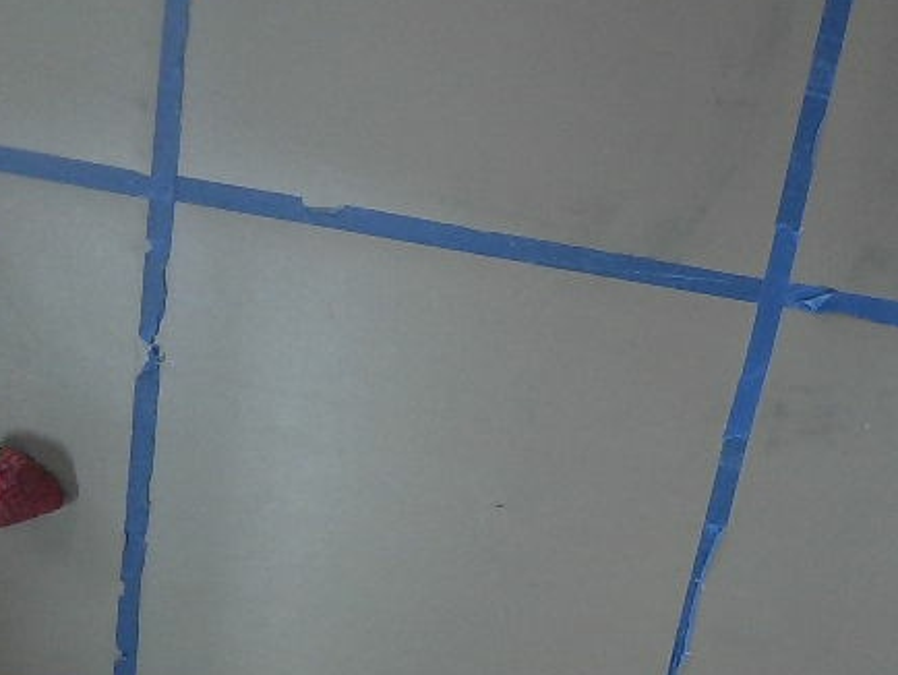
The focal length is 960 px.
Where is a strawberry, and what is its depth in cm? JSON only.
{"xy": [5, 485], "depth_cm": 37.7}
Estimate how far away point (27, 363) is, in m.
0.390
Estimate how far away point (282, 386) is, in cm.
39.1
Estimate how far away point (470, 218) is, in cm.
37.4
